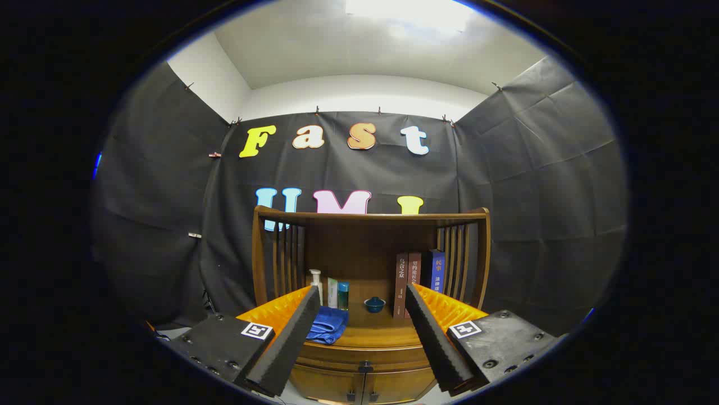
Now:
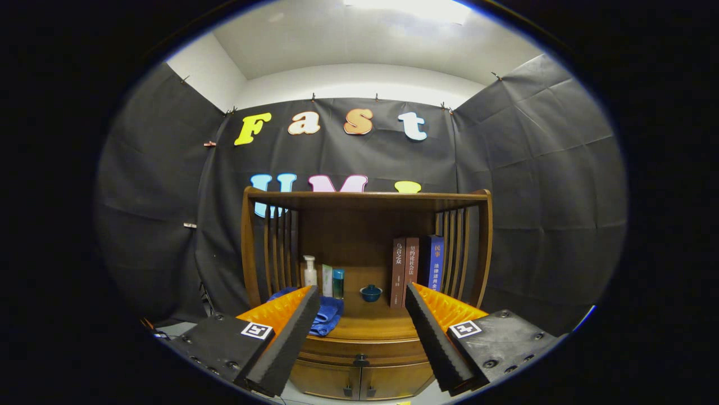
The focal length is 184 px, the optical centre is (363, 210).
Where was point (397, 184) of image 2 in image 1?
[400, 199]
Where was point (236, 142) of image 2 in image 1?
[241, 154]
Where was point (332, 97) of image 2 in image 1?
[336, 110]
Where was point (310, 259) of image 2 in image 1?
[316, 272]
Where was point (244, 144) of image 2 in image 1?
[249, 157]
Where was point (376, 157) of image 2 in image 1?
[379, 172]
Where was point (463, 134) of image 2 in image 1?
[464, 147]
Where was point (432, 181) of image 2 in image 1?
[434, 195]
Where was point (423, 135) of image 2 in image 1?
[425, 149]
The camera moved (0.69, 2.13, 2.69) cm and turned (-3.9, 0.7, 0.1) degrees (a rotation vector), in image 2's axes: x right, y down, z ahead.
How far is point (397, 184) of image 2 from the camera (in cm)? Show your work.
In image 1: (400, 199)
Lens distortion: small
Without the rotation = (400, 199) rotated by (3.9, -0.7, -0.1) degrees = (398, 186)
Parallax in y = 186 - 184 = 2 px, too small to triangulate
Depth ≈ 109.9 cm
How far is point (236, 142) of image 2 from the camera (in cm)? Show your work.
In image 1: (241, 154)
Lens distortion: too large to triangulate
Depth ≈ 103.1 cm
